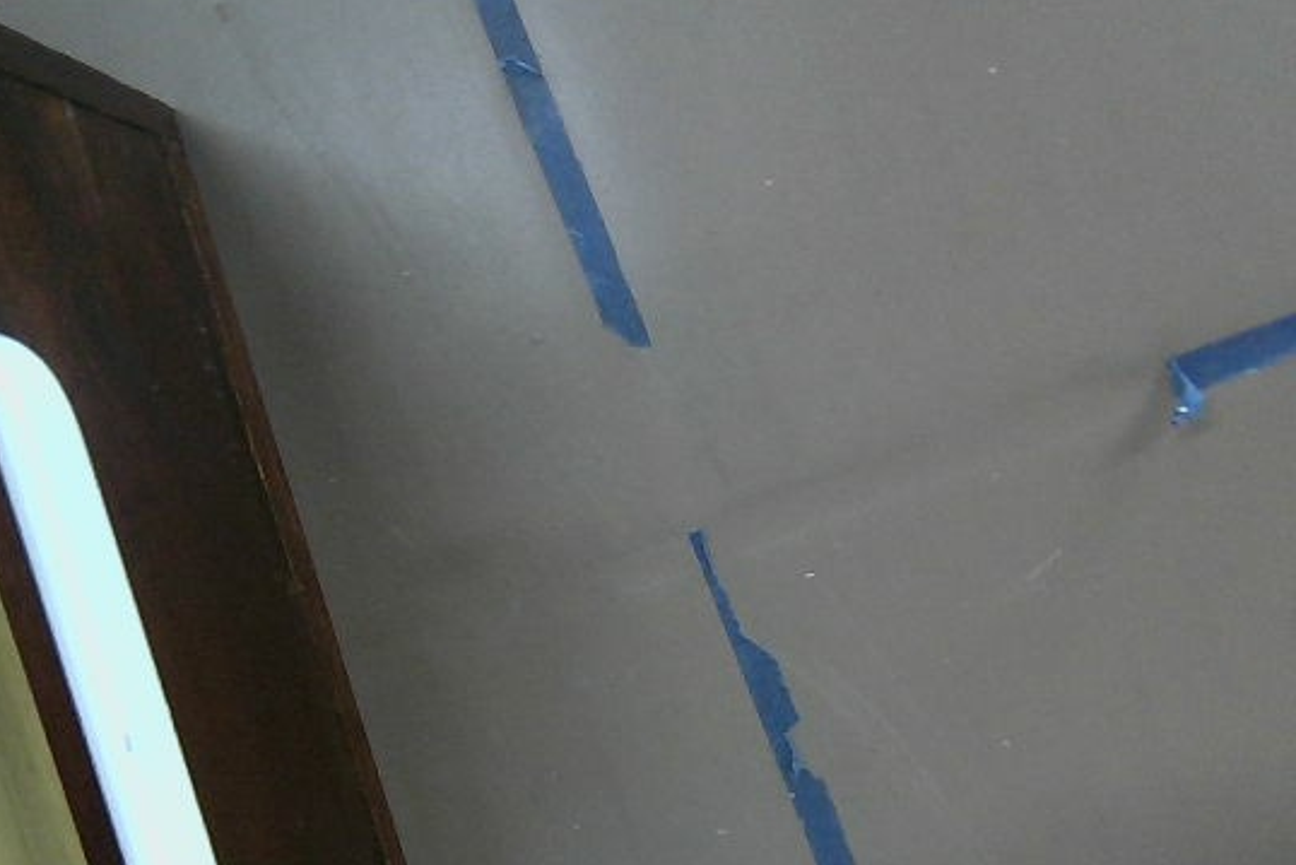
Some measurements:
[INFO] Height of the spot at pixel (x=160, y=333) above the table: 1.4 inches.
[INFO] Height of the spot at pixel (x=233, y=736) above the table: 2.4 inches.
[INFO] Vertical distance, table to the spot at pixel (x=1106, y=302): 0.0 inches.
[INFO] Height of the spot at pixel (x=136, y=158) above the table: 0.8 inches.
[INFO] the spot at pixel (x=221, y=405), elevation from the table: 0.7 inches.
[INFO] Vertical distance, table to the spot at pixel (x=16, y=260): 3.4 inches.
